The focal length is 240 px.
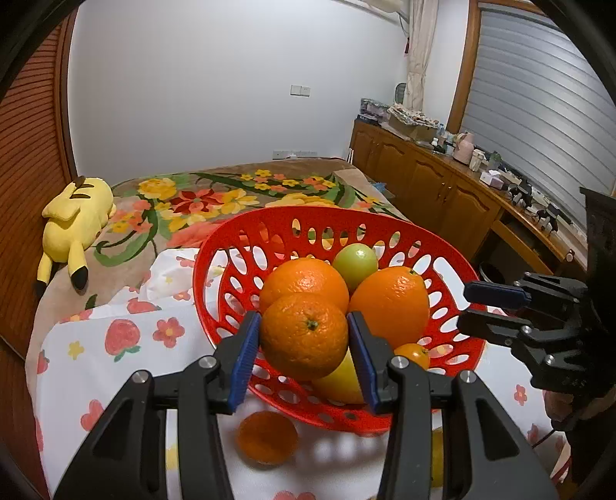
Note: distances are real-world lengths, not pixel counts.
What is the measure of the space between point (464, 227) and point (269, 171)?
1.179m

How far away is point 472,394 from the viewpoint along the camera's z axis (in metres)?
0.053

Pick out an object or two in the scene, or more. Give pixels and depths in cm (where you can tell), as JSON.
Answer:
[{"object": "floral blanket", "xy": [216, 196], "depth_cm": 94.5}, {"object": "wooden cabinet", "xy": [435, 184], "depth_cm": 133.8}, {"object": "red perforated basket", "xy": [216, 253]}, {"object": "yellow plush toy", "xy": [75, 219]}, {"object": "green fruit", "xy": [355, 262], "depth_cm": 23.5}]

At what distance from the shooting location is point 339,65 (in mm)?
1513

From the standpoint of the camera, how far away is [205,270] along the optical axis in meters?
0.156

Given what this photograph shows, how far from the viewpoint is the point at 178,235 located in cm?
73.1

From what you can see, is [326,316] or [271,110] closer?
[326,316]

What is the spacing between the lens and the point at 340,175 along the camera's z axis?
127.2 cm

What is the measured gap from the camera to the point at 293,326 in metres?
0.098

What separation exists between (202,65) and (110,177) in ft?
3.791

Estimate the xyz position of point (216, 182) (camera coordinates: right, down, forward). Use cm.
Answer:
(-42.3, -33.9, 102.7)

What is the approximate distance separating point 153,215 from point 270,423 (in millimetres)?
907

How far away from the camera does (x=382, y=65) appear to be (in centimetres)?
159.6

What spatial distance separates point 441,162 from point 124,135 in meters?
2.278

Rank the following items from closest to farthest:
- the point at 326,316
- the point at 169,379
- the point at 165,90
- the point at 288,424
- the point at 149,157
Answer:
the point at 169,379
the point at 326,316
the point at 288,424
the point at 165,90
the point at 149,157

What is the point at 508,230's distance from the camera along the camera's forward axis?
36.23 inches

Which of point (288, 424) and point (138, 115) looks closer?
point (288, 424)

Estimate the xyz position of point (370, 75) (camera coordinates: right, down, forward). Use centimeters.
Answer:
(59.1, -164.6, 164.8)
